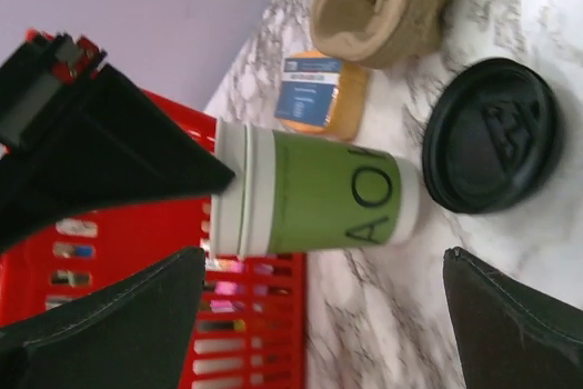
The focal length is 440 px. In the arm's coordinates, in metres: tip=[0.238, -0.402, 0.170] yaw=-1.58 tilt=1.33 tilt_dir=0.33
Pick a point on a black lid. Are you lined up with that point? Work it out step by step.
Black lid: at (492, 141)
Spot straight below the gripper: (554, 285)
Offset right in the image ≈ -0.015 m
Offset up in the image ≈ 0.085 m
Image right, in the arm's axes = (cos(yaw), sin(yaw)) = (cos(-1.58), sin(-1.58)) = (-0.009, -1.000)
Image up, in the arm's axes = (-sin(yaw), cos(yaw)) = (1.000, -0.009)
Move = offset right × image right + offset up × image up = -0.015 × (-0.009, -1.000) + 0.085 × (1.000, -0.009) = (0.085, 0.014) m
Goal = tip + move = (0.238, -0.402) + (0.085, 0.014) = (0.323, -0.388) m
Distance to move = √(0.085² + 0.014²) = 0.086 m
Lined up (within 0.02 m)? 0.086 ≥ 0.02, so no
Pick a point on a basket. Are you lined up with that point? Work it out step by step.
Basket: at (241, 388)
Spot straight below the gripper: (554, 285)
Offset right in the image ≈ -0.227 m
Offset up in the image ≈ -0.067 m
Image right, in the arm's axes = (cos(yaw), sin(yaw)) = (cos(-1.58), sin(-1.58)) = (-0.009, -1.000)
Image up, in the arm's axes = (-sin(yaw), cos(yaw)) = (1.000, -0.009)
Move = offset right × image right + offset up × image up = -0.227 × (-0.009, -1.000) + (-0.067) × (1.000, -0.009) = (-0.065, 0.228) m
Goal = tip + move = (0.238, -0.402) + (-0.065, 0.228) = (0.173, -0.174) m
Distance to move = √((-0.065)² + 0.228²) = 0.237 m
Lined up (within 0.02 m)? 0.237 ≥ 0.02, so no
